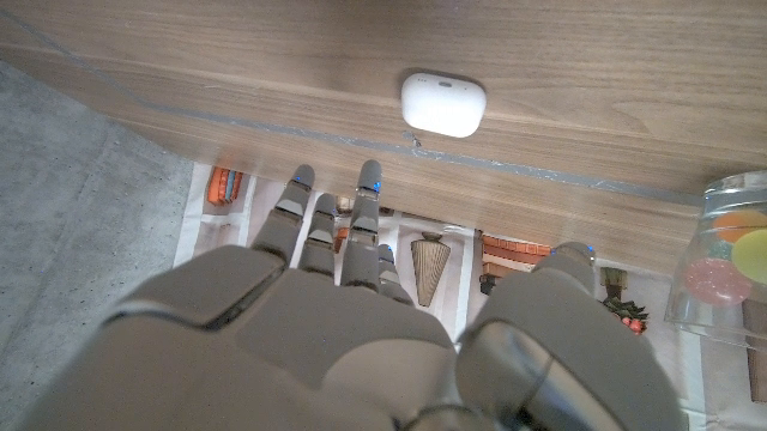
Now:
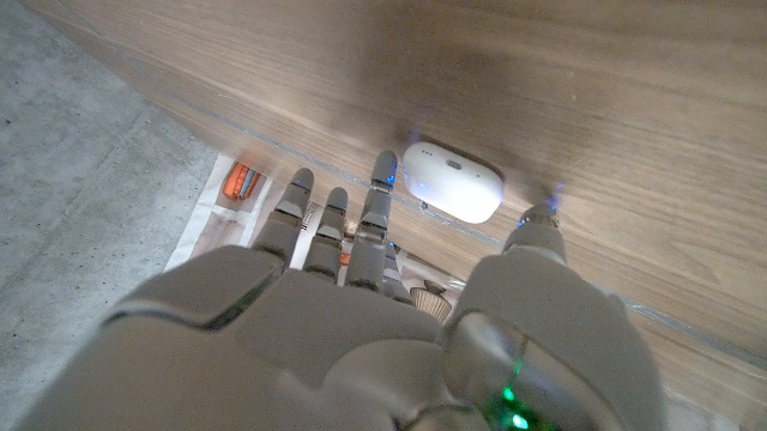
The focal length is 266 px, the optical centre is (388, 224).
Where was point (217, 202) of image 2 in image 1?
[204, 212]
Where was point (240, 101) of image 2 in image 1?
[230, 87]
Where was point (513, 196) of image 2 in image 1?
[492, 104]
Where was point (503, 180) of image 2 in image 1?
[484, 88]
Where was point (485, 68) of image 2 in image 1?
out of view
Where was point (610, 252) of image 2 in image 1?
[572, 133]
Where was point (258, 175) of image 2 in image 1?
[240, 174]
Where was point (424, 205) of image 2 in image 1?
[417, 143]
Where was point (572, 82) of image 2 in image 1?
out of view
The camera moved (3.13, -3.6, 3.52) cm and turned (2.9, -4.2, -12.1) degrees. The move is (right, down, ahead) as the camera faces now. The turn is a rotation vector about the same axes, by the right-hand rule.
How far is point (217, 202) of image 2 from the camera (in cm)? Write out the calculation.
Match in image 1: (204, 212)
Lens distortion: small
Without the rotation = (204, 212) rotated by (-2.9, 4.2, 12.1) degrees = (237, 191)
Disparity in x = 237 - 217 = 20 px
Pixels from centre = 237 - 388 = -151 px
Depth = (focal length * move right - pixels from centre * move ahead) / disparity = (266 * 3.13 - (-151) * 3.52) / 20 = (832.58 - (-531.52)) / 20 = 1364.1 / 20 = 68.2 cm
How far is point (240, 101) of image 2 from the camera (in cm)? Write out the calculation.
Match in image 1: (230, 87)
Lens distortion: small, but non-square pixels can throw off triangulation
Estimated depth ~ 26.1 cm
